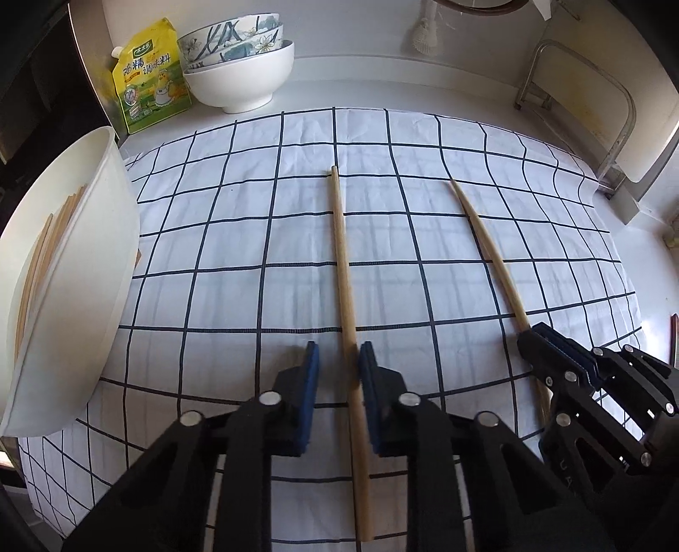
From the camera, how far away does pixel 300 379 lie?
0.09 metres

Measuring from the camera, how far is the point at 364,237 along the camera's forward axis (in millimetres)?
160

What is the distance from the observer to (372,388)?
8.6 centimetres

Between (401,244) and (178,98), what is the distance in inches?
15.25

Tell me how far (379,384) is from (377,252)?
8.8cm

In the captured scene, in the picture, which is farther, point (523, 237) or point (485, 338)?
point (523, 237)

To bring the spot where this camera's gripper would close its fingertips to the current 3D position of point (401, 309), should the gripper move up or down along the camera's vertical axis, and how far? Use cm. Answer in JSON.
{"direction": "up", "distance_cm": 2.1}

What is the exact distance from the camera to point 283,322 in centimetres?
13.5

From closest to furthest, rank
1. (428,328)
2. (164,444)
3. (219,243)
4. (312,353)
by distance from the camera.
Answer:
(164,444) → (312,353) → (428,328) → (219,243)

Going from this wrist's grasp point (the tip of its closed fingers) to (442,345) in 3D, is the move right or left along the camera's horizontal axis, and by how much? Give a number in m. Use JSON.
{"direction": "right", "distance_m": 0.056}

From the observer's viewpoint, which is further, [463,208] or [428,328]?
[463,208]

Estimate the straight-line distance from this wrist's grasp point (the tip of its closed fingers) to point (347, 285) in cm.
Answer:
3.7

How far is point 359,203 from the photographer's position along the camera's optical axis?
173mm

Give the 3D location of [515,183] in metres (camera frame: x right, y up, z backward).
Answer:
(0.168, 0.097, -0.193)

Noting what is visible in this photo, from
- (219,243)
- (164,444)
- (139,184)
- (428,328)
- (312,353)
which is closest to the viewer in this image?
(164,444)

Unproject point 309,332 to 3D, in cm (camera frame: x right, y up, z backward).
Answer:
(-1.5, -2.4, -13.3)

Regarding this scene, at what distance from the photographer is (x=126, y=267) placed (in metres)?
0.13

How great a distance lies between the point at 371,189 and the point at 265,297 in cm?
10.7

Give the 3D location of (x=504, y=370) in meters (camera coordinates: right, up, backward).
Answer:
(0.096, -0.049, -0.122)

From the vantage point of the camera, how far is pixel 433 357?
0.418 ft

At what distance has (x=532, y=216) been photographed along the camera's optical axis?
17.4 cm

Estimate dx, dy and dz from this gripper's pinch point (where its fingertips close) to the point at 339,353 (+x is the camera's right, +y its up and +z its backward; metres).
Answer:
(0.000, 0.000, 0.003)

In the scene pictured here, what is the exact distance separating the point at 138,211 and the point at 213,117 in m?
0.18

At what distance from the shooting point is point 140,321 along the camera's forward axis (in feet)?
0.44

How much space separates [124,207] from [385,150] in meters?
0.21

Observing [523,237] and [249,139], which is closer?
[523,237]

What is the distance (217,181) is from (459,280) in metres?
0.20
